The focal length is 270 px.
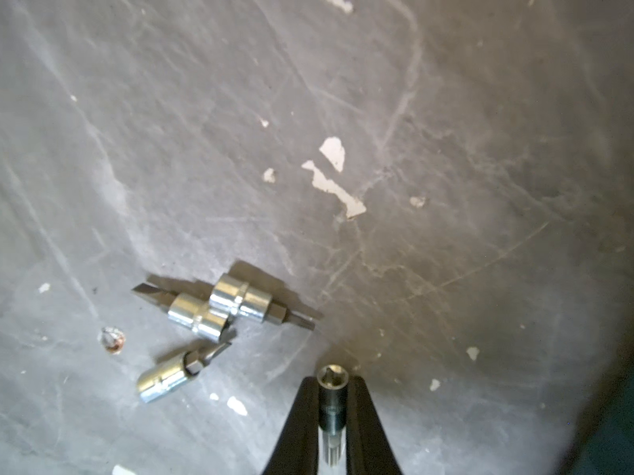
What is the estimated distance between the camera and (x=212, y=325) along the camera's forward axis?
3.46 inches

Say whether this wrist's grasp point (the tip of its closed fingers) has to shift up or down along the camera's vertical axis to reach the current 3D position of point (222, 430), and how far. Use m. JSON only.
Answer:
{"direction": "down", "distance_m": 0.021}

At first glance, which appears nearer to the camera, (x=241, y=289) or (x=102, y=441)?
(x=241, y=289)

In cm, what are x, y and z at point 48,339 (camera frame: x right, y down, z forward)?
(-10.0, 3.5, 10.4)

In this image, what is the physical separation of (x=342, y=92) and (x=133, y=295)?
9.6 cm

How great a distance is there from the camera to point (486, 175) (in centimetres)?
8.2

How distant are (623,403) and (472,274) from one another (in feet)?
0.216

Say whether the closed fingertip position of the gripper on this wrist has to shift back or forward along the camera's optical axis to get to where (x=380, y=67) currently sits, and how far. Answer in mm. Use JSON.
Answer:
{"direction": "back", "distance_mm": 17}

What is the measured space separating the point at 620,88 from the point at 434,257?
6.9 centimetres

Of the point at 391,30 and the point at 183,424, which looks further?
the point at 183,424

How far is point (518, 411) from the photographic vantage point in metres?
0.098

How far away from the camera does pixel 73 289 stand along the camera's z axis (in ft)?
0.325

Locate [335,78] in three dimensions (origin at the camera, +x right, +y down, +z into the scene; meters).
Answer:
(0.006, -0.044, 0.079)

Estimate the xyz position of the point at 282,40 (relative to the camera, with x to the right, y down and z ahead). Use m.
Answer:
(-0.010, -0.053, 0.078)

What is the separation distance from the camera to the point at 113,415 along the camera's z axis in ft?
0.360

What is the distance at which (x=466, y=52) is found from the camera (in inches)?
2.96

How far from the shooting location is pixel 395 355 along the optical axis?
96mm

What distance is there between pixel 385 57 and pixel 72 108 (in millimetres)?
97

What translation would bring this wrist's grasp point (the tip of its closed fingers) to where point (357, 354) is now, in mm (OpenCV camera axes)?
(10, -11, 2)

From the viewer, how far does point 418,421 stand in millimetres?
101

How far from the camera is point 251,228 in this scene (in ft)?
0.296

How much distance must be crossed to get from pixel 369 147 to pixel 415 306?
0.053 m

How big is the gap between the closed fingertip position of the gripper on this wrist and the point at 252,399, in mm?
32

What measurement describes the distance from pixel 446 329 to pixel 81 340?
134 millimetres

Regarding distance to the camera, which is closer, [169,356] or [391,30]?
[391,30]
